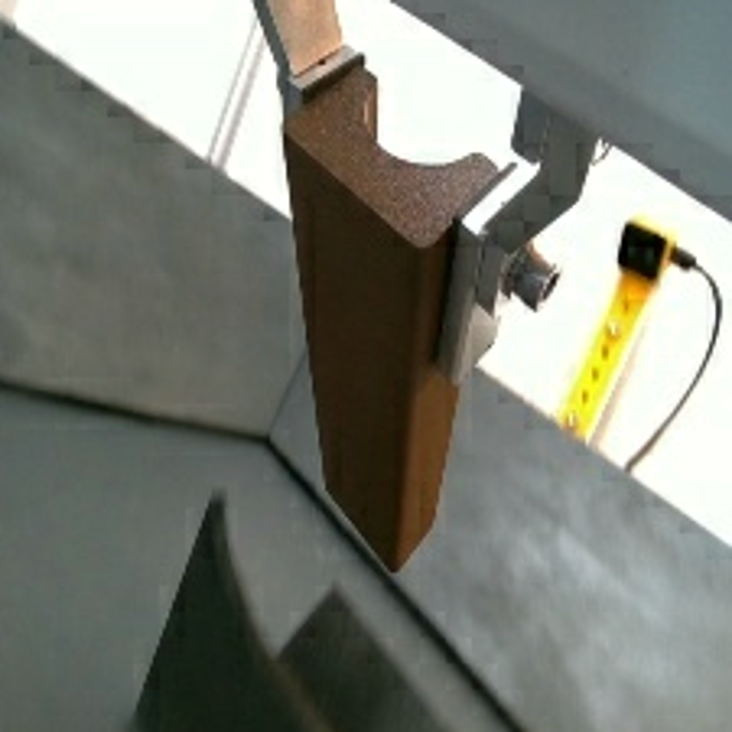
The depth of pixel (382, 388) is 5.8in.
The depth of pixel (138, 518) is 11.7in.
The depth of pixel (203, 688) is 7.0in.
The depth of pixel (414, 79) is 30.2in.
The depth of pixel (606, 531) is 15.9in.
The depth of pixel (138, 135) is 17.3in.
